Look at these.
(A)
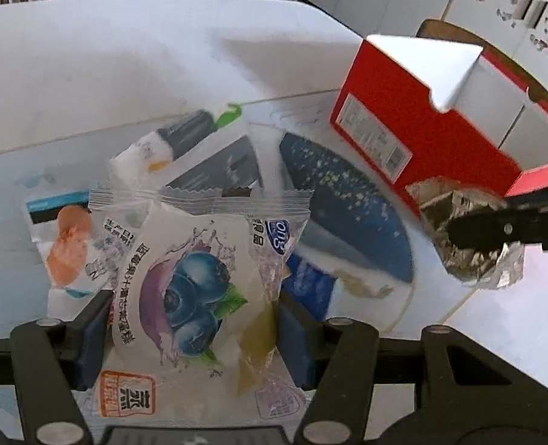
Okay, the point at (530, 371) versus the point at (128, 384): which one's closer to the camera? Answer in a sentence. It looks like the point at (128, 384) is nearer.
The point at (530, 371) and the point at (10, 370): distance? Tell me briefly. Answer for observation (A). Around 40.1 cm.
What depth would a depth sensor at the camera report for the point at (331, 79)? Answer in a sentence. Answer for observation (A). I'd estimate 58.4 cm.
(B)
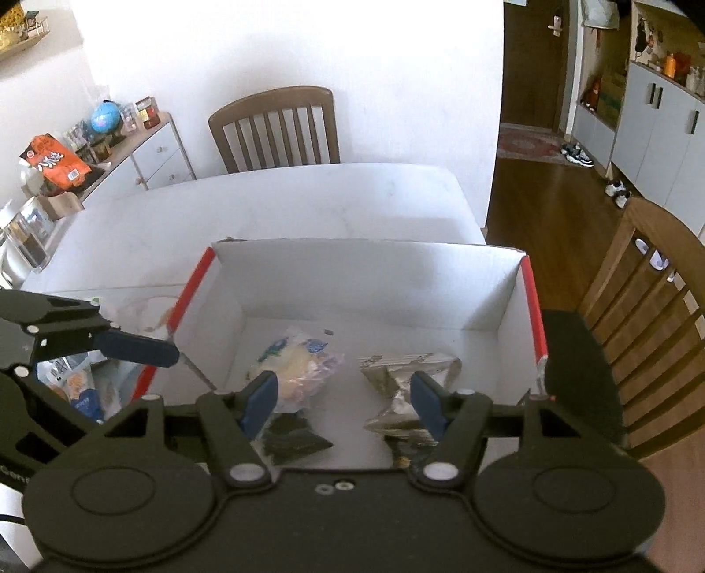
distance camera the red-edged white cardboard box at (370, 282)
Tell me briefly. Looks like 28.9 cm.
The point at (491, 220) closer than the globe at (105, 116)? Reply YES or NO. NO.
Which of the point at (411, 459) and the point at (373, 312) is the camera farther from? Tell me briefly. Farther: the point at (373, 312)
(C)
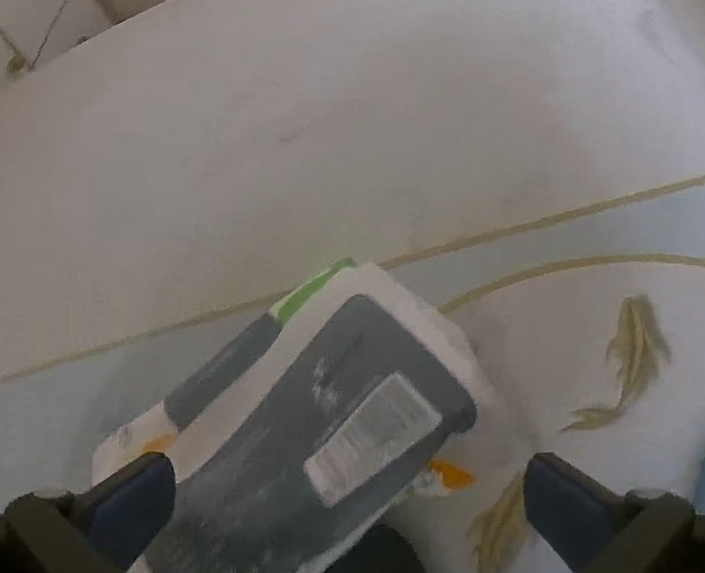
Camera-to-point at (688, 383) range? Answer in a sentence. The depth is 17.6 cm.
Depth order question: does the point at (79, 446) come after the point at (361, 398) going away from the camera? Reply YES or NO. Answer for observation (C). YES.
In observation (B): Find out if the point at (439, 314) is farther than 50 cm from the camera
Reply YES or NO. NO.
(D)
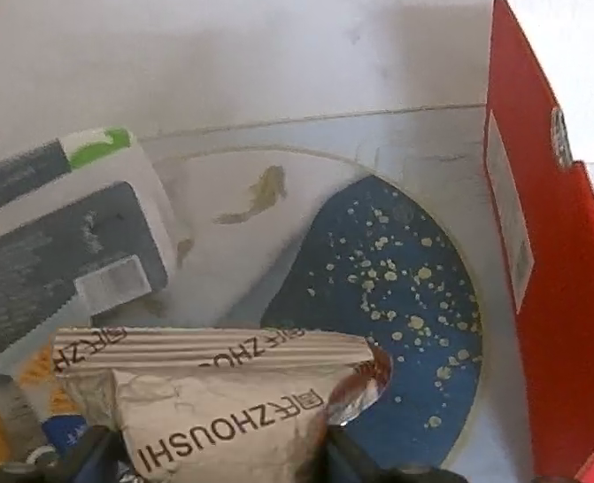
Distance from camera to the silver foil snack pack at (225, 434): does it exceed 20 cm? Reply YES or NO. NO.
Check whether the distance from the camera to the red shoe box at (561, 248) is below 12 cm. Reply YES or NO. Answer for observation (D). NO.
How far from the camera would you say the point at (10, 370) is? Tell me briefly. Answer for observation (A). About 8.3 cm from the camera.
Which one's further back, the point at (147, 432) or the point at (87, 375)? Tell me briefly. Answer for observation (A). The point at (87, 375), by depth.
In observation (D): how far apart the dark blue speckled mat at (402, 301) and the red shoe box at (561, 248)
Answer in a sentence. The distance is about 10.1 cm.
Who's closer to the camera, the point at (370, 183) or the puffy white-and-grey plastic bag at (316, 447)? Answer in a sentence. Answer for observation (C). I'd say the puffy white-and-grey plastic bag at (316, 447).
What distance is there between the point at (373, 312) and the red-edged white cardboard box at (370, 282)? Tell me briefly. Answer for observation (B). ~4.1 cm
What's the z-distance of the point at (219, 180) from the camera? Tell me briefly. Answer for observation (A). Depth: 31.0 cm.
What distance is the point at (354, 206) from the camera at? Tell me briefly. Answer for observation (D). Roughly 35.1 cm from the viewpoint.
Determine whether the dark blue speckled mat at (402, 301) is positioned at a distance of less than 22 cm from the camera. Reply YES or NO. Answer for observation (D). NO.
